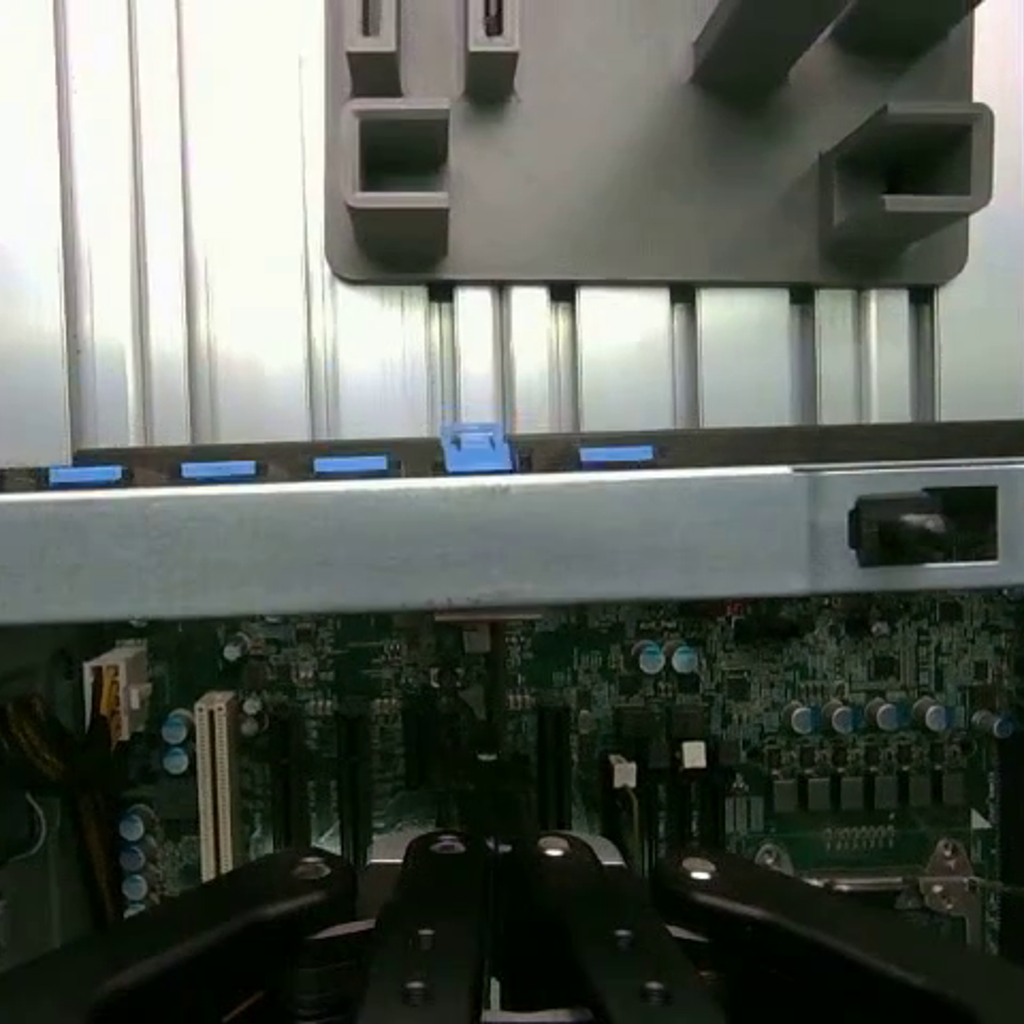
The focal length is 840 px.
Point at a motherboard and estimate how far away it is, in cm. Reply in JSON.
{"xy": [822, 737], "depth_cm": 25.7}
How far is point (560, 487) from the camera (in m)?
0.11
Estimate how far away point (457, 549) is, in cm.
10.7
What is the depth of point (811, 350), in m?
0.28
